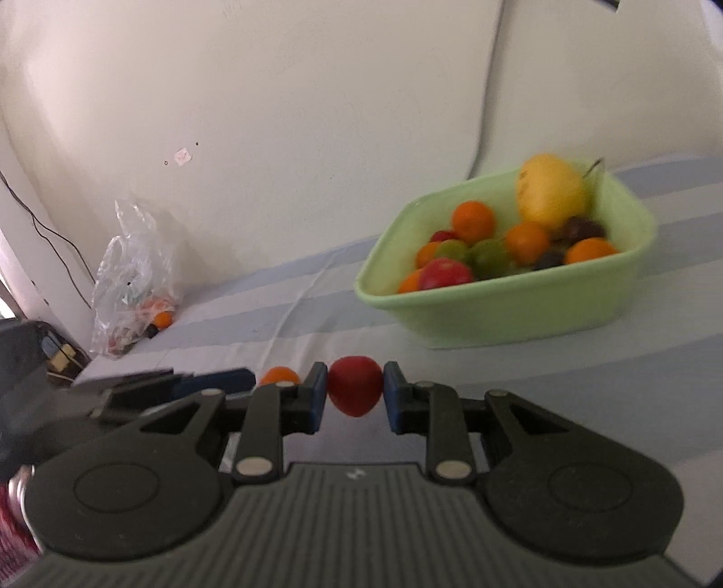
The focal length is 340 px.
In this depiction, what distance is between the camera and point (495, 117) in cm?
30.1

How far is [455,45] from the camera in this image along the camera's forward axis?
264mm

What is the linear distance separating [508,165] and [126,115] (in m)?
0.561

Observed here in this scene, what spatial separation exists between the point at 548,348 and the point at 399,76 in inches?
11.85

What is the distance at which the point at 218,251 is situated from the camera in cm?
51.8

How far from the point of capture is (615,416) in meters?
0.108

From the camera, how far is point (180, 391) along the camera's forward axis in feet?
0.634

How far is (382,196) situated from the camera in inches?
15.59

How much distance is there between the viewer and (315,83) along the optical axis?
327 mm

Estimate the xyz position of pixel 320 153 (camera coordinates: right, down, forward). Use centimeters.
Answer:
(-4.2, -16.8, 38.0)

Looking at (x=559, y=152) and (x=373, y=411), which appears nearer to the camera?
(x=373, y=411)

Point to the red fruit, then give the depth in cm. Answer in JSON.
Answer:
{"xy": [355, 385], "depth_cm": 13.4}

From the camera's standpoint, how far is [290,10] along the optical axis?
0.272 meters

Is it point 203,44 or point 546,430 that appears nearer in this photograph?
point 546,430

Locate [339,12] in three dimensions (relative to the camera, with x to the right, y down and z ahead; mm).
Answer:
(-17, -298, 267)

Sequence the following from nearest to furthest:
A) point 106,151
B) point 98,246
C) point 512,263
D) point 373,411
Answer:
point 373,411, point 512,263, point 106,151, point 98,246

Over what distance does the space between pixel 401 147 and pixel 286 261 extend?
240 millimetres

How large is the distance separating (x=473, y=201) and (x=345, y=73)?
0.668 feet
